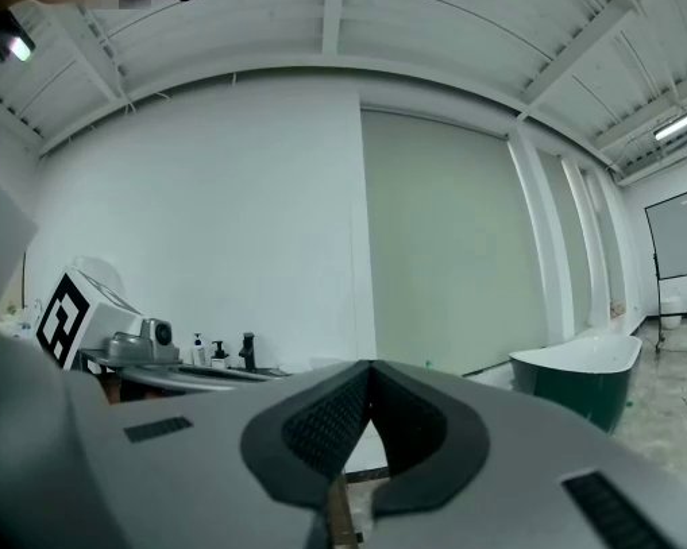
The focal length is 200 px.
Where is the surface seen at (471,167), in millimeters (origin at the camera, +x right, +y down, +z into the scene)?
(1100, -921, 1401)

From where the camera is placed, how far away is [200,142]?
3.554 feet

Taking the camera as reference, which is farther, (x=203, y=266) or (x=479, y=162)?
(x=479, y=162)

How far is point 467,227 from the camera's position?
1334 mm

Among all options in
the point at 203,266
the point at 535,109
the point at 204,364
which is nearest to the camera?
the point at 204,364

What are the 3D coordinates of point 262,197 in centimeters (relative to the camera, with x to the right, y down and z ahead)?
(-46.2, -42.3, 106.6)

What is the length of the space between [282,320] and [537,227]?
7.186 ft

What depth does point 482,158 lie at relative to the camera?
1425 millimetres

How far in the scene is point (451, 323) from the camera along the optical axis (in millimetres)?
1252

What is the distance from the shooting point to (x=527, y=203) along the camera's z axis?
140.4 cm

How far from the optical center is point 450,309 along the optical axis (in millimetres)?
1261

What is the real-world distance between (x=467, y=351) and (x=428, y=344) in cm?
32.3

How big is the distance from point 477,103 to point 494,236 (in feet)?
4.471

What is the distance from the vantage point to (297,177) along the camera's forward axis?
1.093 metres

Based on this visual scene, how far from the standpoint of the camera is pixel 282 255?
1037 mm

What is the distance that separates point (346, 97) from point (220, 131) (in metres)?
0.932

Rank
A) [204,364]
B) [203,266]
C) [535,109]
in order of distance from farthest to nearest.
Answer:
[535,109], [203,266], [204,364]

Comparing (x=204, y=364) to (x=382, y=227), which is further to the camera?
(x=382, y=227)

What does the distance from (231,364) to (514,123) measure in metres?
3.119

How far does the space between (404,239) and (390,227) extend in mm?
123

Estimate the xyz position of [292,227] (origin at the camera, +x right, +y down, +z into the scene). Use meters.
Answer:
(-0.277, -0.248, 1.058)

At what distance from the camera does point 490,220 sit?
1354 millimetres

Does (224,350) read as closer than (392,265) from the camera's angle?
Yes
